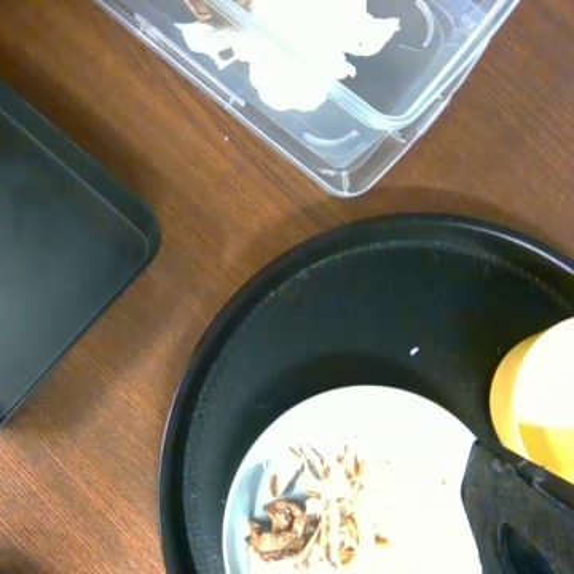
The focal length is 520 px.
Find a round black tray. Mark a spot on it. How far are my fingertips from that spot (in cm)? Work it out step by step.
Where the fingertips would meet: at (212, 471), depth ≈ 9.5 cm
Round black tray: at (399, 302), depth ≈ 36.5 cm
Forward = object depth - fingertip depth = 36.5 - 9.5 = 27.0 cm
Right of the fingertips ≈ 12.9 cm
Down from the fingertips ≈ -2.4 cm
Distance = sqrt(forward^2 + right^2 + down^2) = sqrt(27.0^2 + 12.9^2 + (-2.4)^2) = 30.0 cm
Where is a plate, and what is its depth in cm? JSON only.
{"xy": [402, 431], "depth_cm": 34.6}
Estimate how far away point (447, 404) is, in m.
0.359
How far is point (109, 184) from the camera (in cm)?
34.7
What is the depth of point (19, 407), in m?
0.340
